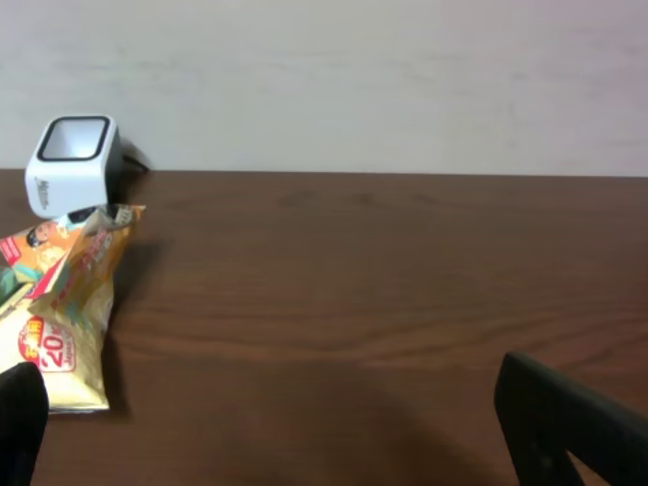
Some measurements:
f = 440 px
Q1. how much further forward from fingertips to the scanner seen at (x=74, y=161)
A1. Around 0.396 m forward.

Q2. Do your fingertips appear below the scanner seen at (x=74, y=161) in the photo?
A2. Yes.

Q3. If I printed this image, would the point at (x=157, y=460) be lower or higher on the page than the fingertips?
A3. The point at (x=157, y=460) is lower in the image.

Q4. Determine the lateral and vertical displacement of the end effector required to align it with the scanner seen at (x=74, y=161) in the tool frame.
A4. The gripper should go 0.206 m left and 0.052 m down.

